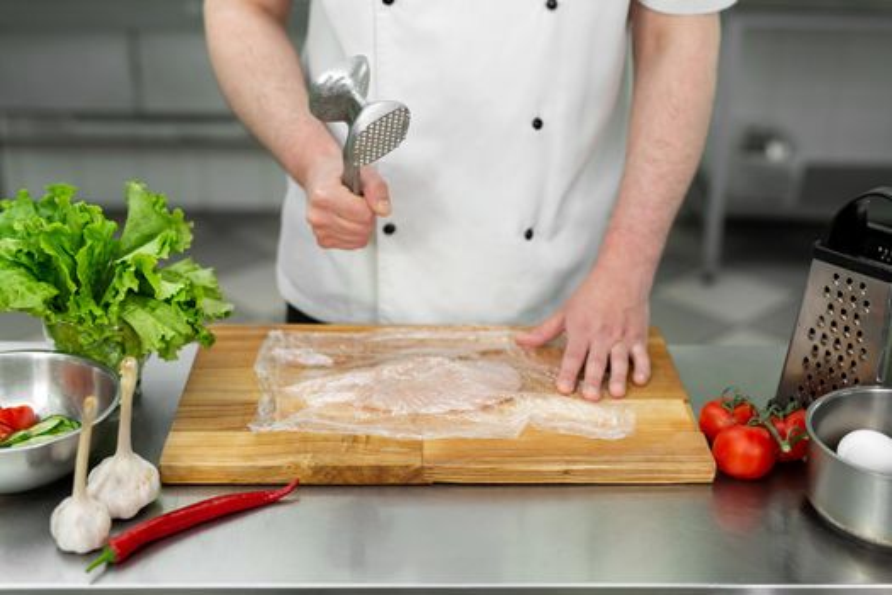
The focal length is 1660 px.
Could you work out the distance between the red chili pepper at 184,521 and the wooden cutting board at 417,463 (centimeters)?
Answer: 16.9 centimeters
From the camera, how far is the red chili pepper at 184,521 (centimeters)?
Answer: 111.9 centimeters
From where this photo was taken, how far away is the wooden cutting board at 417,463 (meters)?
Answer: 1.173 meters
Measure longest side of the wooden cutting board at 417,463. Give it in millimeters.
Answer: 383 millimeters
